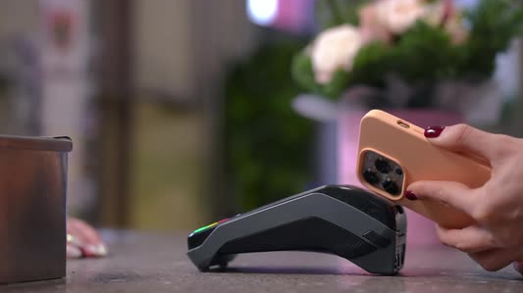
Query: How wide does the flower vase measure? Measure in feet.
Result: roughly 0.5 feet
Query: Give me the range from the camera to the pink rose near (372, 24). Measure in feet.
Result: It's about 4.5 feet away.
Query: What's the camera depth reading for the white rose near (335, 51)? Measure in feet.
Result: Looks like 4.5 feet.
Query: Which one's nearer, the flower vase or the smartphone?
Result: The smartphone is closer.
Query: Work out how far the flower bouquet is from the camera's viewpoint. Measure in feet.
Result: It's 4.3 feet away.
